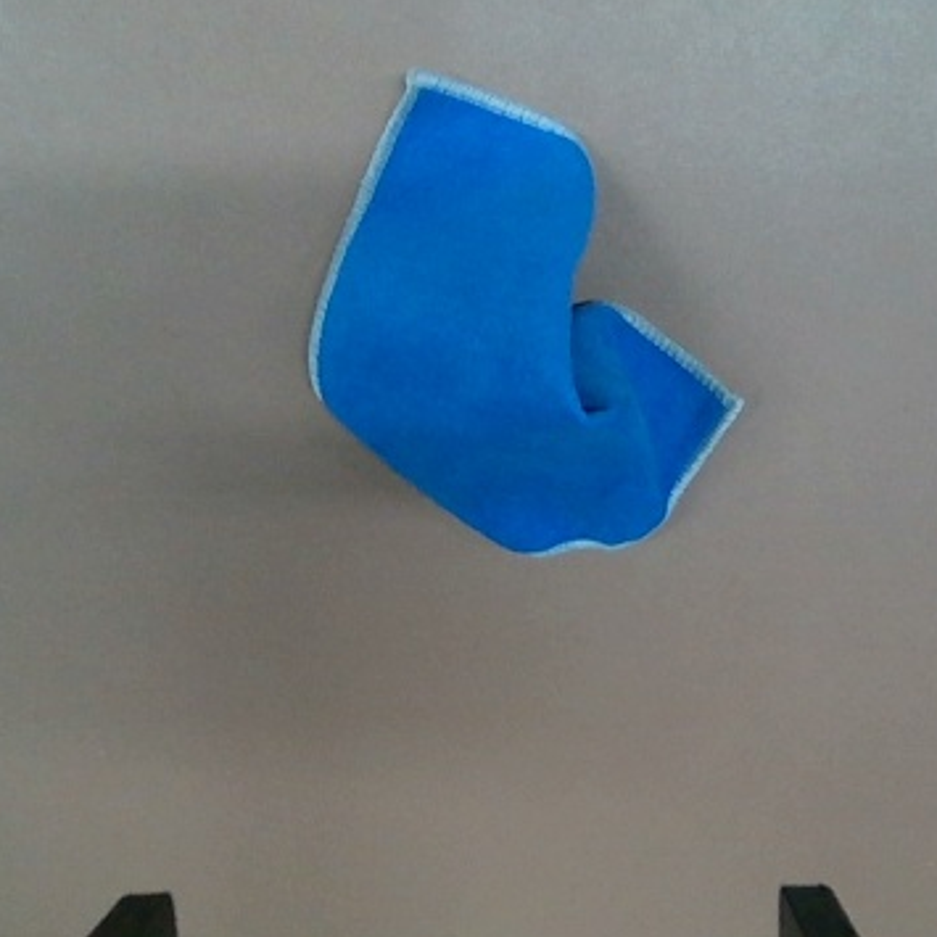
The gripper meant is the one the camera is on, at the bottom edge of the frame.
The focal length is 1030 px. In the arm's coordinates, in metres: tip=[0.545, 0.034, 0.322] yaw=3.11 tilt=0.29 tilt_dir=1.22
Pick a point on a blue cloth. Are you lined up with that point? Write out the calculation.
Blue cloth: pixel (552, 420)
Spot straight below the gripper: (574, 443)
Gap right in the picture ≈ -0.008 m
Gap up in the picture ≈ 0.011 m
Picture right, in the arm's axes = (cos(yaw), sin(yaw)) = (cos(3.11), sin(3.11)) = (-1.000, 0.032)
Picture up, in the arm's axes = (-sin(yaw), cos(yaw)) = (-0.032, -1.000)
Move = gap right × picture right + gap up × picture up = -0.008 × (-1.000, 0.032) + 0.011 × (-0.032, -1.000) = (0.008, -0.011) m
Goal = tip + move = (0.545, 0.034) + (0.008, -0.011) = (0.553, 0.023) m
Length of the move = √(0.008² + (-0.011)²) = 0.014 m
Lined up (within 0.02 m)? 0.014 < 0.02, so yes
